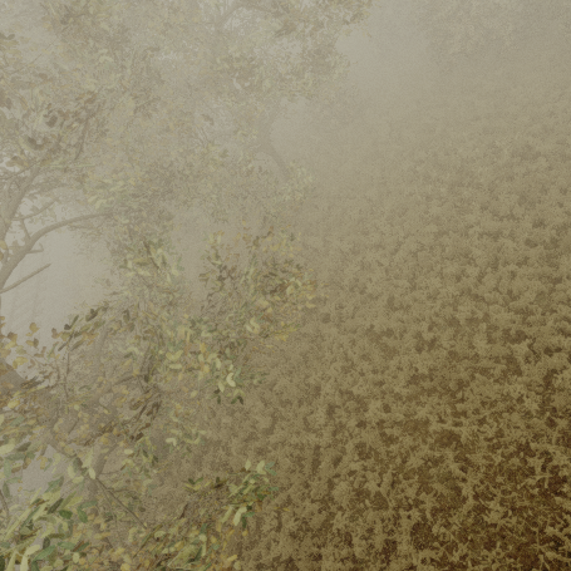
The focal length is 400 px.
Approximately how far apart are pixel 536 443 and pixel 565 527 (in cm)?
159

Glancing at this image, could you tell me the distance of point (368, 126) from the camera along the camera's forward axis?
20.4m

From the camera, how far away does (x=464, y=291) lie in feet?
41.2

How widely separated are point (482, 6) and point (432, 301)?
16006 millimetres

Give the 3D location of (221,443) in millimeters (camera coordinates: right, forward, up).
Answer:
(-1907, 13206, -4832)

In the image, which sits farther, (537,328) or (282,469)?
(282,469)

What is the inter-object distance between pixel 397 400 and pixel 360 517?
3.05 metres

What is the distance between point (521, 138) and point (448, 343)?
8964mm

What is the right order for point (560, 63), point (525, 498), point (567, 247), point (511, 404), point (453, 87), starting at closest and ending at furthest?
1. point (525, 498)
2. point (511, 404)
3. point (567, 247)
4. point (560, 63)
5. point (453, 87)

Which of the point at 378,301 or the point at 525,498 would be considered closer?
the point at 525,498

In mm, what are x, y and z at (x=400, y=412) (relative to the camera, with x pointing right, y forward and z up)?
(3255, 11311, -3454)

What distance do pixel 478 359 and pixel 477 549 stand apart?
4418mm

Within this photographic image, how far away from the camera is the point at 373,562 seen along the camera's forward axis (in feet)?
32.1

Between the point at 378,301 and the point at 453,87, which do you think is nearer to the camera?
the point at 378,301

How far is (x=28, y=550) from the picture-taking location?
379 cm

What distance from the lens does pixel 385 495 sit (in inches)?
408

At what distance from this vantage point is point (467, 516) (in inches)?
370

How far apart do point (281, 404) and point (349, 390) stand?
7.53ft

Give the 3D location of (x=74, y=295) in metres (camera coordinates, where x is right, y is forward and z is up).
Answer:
(-11.35, 22.90, -0.41)

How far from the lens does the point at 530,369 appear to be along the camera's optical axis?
10.2m

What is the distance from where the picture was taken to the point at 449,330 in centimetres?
1189

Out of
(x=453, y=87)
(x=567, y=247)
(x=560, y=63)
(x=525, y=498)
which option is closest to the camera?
(x=525, y=498)

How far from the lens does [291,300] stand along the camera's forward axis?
434 inches
